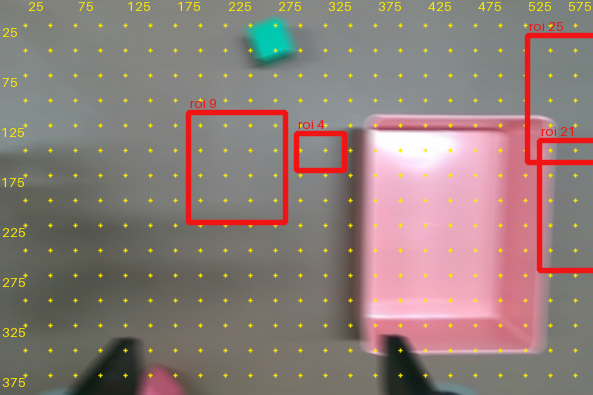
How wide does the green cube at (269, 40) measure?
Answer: 2.1 in
